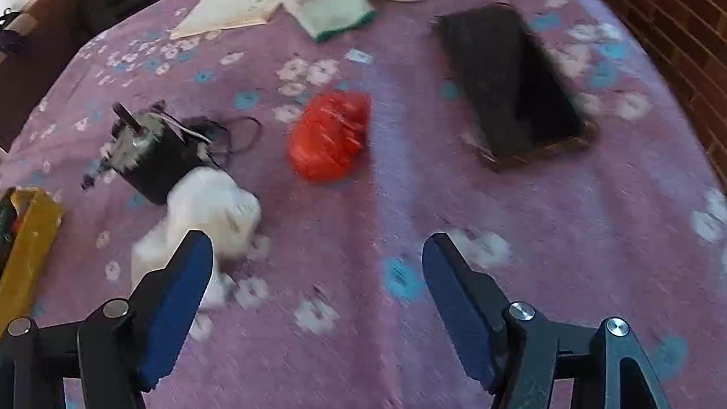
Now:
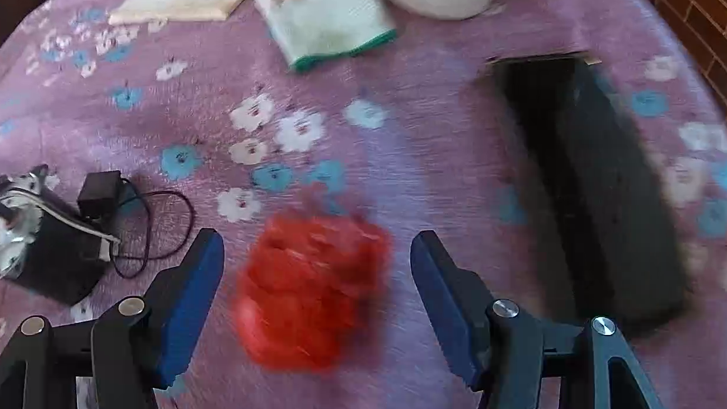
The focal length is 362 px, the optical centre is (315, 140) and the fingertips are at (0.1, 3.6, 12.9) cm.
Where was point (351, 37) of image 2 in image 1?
[349, 18]
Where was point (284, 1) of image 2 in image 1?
[305, 4]
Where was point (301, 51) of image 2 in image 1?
[319, 30]
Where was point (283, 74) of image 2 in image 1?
[309, 45]
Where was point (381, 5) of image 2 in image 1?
out of view
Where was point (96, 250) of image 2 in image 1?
[195, 151]
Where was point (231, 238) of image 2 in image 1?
[284, 130]
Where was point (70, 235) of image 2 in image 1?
[179, 141]
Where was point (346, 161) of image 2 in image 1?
[350, 80]
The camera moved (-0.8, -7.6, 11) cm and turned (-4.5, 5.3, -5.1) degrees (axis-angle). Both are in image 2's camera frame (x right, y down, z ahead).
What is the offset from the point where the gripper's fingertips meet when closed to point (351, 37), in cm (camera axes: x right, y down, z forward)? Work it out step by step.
Match in image 1: (349, 18)
Lens distortion: too large to triangulate
Estimated depth ≈ 19.7 cm
Right of the camera ≈ 2.0 cm
Down from the camera ≈ -5.8 cm
From the fingertips = (right, down, depth) − fingertips = (2.0, -5.8, 19.7) − (0.1, 3.6, 12.9) = (1.9, -9.4, 6.8) cm
Between the fingers? no
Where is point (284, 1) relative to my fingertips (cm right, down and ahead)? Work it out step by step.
Match in image 1: (305, 4)
Lens distortion: too large to triangulate
Estimated depth ≈ 23.2 cm
Right of the camera ≈ -2.1 cm
Down from the camera ≈ -9.4 cm
From the fingertips = (right, down, depth) − fingertips = (-2.1, -9.4, 23.2) − (0.1, 3.6, 12.9) = (-2.2, -13.0, 10.3) cm
Between the fingers? no
